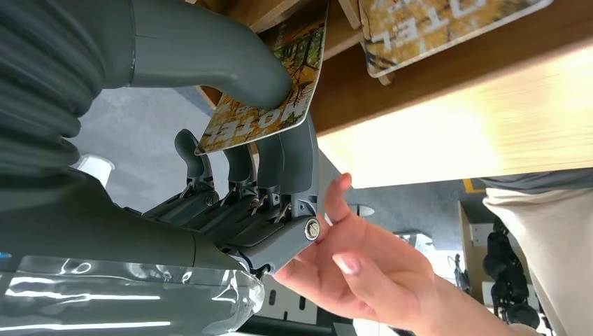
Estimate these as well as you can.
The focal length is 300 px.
Please report the distance between the lens and point 482,20. I need it in inches. Round it.
Answer: 3 inches
